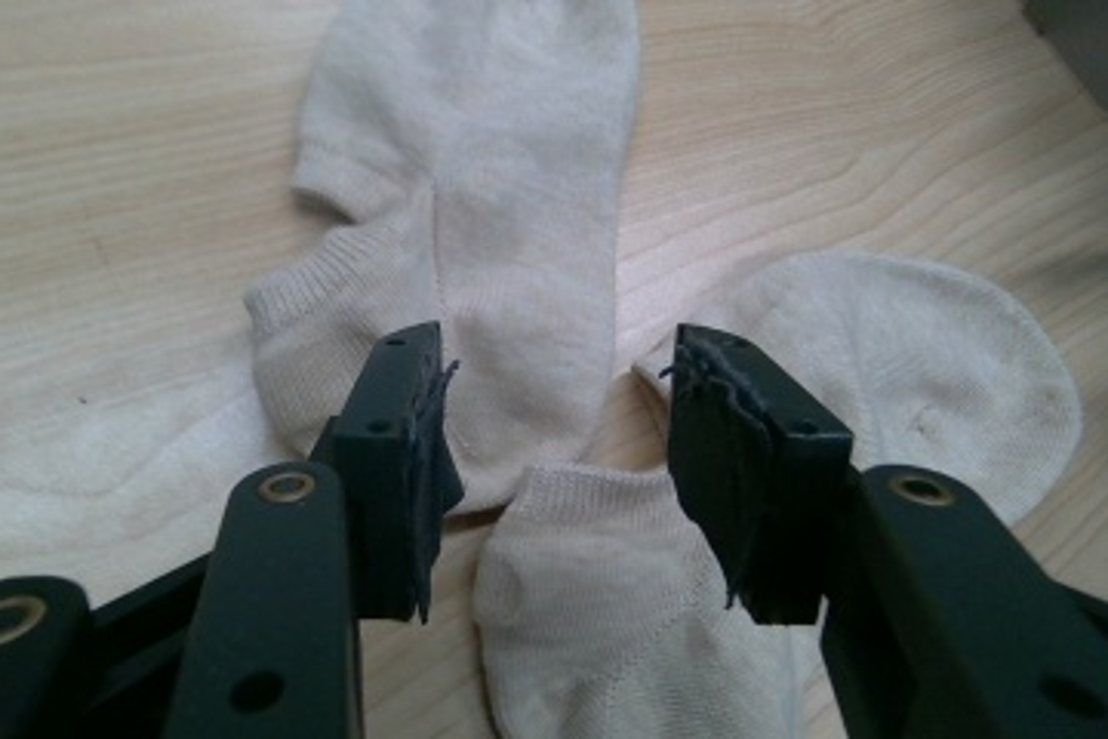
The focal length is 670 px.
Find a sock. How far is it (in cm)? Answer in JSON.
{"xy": [912, 346], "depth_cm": 17.5}
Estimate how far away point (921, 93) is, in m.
0.220
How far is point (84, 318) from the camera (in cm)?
13.7
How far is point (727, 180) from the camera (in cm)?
18.8
